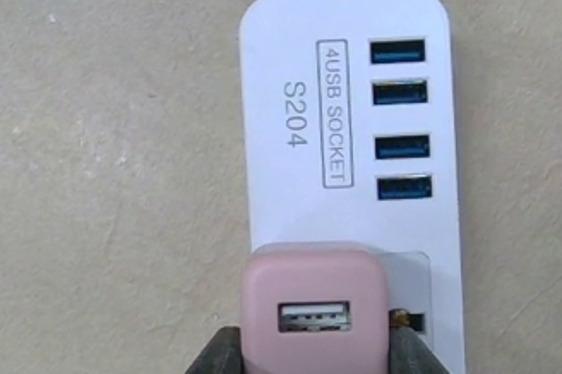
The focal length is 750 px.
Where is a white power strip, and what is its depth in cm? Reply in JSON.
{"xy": [346, 48], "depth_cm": 16.9}
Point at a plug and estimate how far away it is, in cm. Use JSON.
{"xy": [316, 289], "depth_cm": 12.9}
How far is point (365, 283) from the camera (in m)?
0.130
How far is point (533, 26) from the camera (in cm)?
20.0
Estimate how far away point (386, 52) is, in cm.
16.9
